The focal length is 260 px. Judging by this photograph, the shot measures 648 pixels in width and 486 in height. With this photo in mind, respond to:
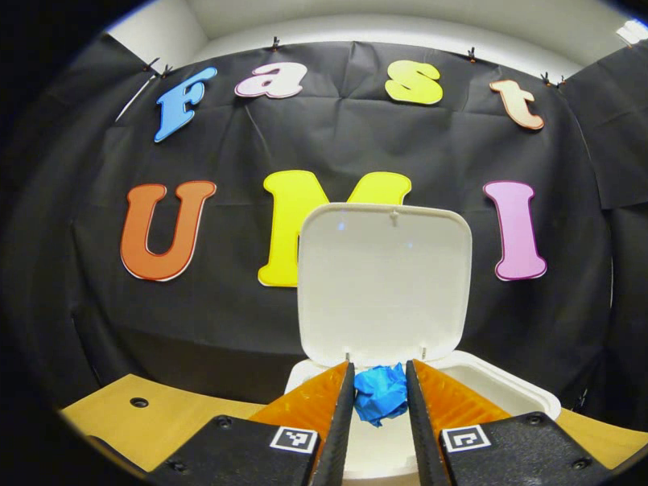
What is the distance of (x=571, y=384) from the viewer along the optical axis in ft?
1.12

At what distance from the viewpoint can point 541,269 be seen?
1.618 ft

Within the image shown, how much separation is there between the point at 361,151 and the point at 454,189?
0.26m

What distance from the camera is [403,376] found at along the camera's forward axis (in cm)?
11.9

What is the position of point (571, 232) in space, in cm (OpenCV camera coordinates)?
(70.7, -5.0, 48.9)

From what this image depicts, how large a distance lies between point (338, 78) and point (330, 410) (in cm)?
87.6

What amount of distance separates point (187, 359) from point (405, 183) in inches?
28.15

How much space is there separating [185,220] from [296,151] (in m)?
0.34

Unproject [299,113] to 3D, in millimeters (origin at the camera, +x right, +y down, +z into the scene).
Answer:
(-87, -401, 630)

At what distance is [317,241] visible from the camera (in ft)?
0.80

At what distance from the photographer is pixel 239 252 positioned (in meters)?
0.57

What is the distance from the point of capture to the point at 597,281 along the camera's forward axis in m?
0.40

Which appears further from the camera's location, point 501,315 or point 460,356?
point 501,315

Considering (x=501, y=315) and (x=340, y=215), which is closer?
(x=340, y=215)

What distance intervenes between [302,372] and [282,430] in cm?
17.6

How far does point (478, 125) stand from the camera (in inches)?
23.49

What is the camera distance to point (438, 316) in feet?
0.80

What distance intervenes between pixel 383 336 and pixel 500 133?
0.76 m

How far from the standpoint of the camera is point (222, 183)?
1.975ft

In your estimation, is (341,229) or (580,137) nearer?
(341,229)

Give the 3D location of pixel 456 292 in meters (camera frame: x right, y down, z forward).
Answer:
(0.140, 0.061, 0.245)
